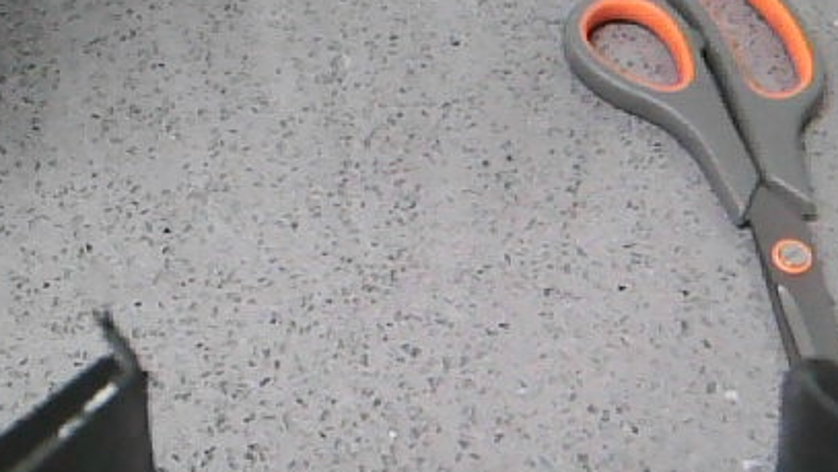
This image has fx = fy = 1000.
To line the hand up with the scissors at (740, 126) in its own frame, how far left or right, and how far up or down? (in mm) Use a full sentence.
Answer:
Move the gripper 82 mm to the right and 30 mm down.
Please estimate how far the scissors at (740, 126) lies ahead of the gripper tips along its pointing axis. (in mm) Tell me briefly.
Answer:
Looks like 192 mm.
